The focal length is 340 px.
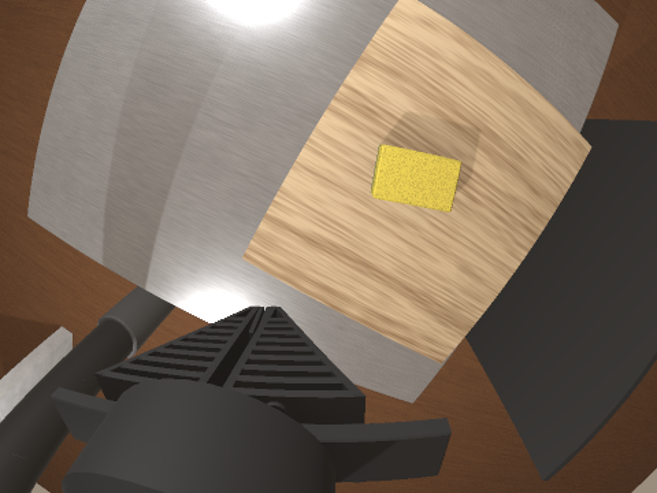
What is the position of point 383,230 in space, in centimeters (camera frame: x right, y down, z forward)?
(7.4, -2.1, 45.2)

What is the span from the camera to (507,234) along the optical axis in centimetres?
44.7

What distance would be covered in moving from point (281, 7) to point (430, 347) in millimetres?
541

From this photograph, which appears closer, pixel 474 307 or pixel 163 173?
pixel 163 173

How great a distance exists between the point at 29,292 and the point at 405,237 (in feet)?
6.54

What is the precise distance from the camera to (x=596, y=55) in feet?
1.16

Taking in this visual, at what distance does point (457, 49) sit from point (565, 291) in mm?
603

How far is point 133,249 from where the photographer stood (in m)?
0.47

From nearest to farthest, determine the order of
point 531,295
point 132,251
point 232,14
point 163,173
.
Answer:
point 232,14
point 163,173
point 132,251
point 531,295

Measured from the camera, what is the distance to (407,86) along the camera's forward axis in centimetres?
39.2

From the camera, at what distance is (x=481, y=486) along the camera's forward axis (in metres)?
1.71

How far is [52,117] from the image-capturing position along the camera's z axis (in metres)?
0.41

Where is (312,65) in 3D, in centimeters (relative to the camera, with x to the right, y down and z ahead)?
(-2.1, -23.0, 38.9)

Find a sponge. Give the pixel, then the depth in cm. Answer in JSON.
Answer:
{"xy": [415, 178], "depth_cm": 39.4}

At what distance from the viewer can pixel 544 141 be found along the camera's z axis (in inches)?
15.85

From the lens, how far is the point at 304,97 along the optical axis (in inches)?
15.84

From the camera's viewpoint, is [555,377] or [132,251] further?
[555,377]

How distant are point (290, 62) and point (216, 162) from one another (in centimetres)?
16.4
